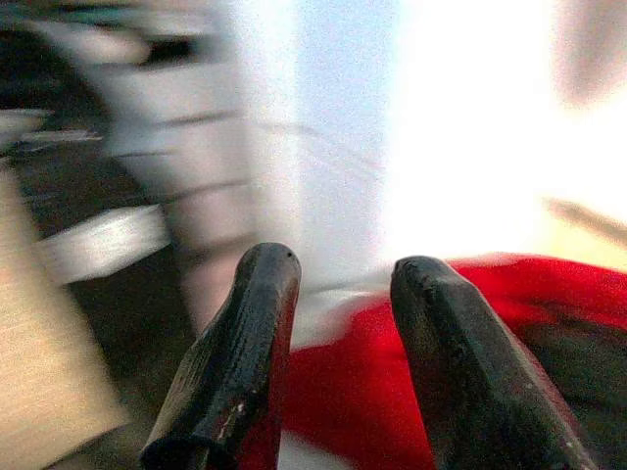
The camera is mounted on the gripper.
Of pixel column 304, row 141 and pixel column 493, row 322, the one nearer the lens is pixel column 493, row 322.
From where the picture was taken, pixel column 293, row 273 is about 8.9 centimetres away.
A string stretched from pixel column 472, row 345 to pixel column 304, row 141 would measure 23.1 centimetres.
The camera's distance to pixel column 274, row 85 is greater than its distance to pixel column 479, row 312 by 20.5 centimetres.
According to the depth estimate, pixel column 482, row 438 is 5.7 centimetres from the camera.
